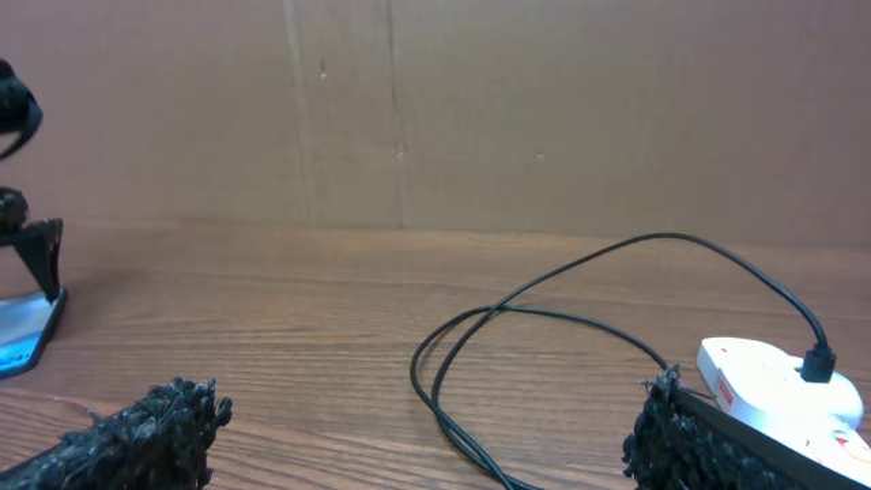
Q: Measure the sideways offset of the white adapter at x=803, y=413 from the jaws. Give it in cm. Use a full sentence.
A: The lateral move that lines the hand up with the white adapter at x=803, y=413 is 21.4 centimeters to the right.
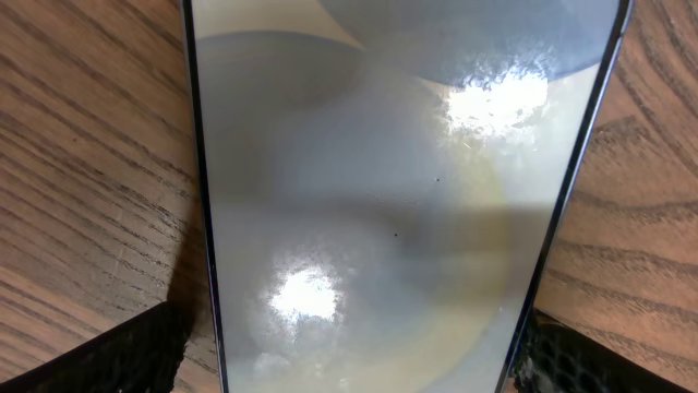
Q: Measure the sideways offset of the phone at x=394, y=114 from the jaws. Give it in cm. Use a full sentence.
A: The lateral move that lines the hand up with the phone at x=394, y=114 is 1.0 centimeters to the right.
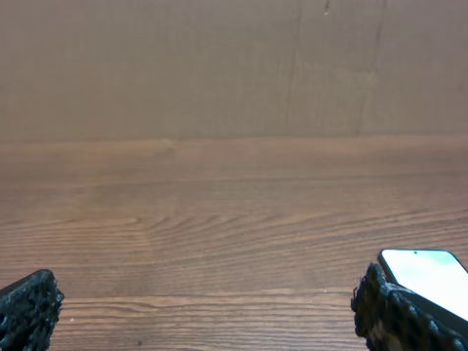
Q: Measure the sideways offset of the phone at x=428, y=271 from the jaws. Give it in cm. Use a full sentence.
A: The lateral move that lines the hand up with the phone at x=428, y=271 is 21.2 centimeters to the right.
